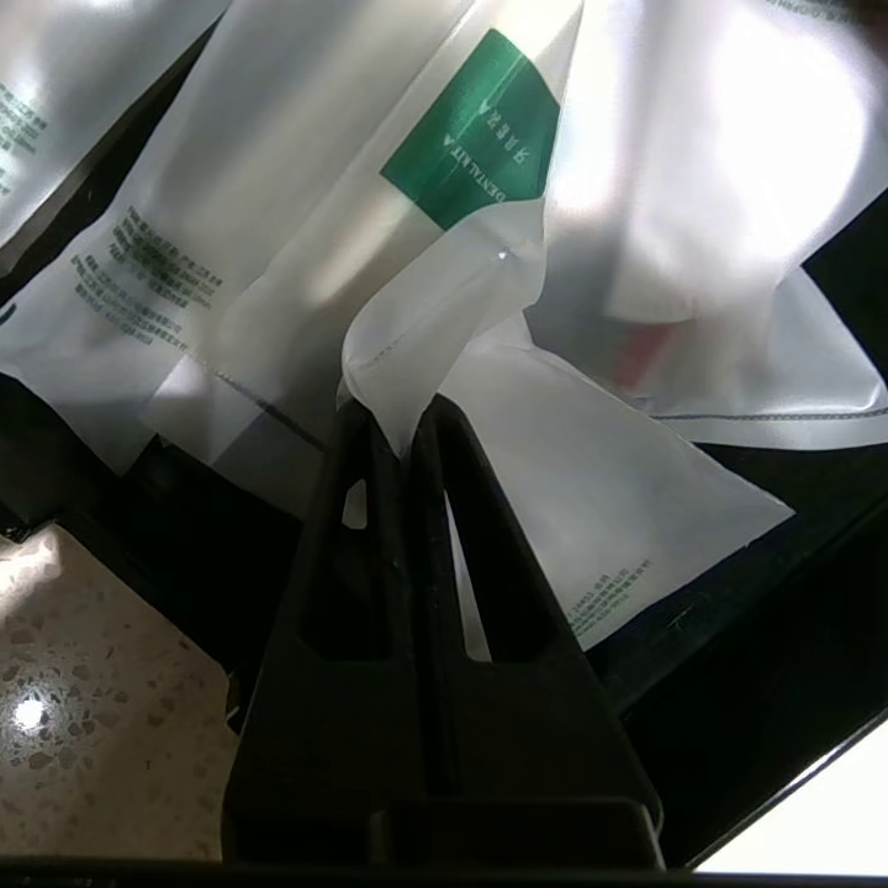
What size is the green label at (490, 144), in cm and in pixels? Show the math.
Real size: about 2.8 cm
Edges: (433, 219), (542, 77)
Size in the image = sqrt((542 - 433)^2 + (219 - 77)^2) = 179 px
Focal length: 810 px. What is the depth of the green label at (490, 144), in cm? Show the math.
Distance = focal length * real size / size in the image = 810 * 2.8 / 179 = 12.7 cm
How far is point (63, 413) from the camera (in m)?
0.143
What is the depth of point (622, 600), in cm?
14.6
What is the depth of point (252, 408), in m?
0.148
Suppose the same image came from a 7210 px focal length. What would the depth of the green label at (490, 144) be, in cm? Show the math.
Distance = focal length * real size / size in the image = 7210 * 2.8 / 179 = 112.8 cm
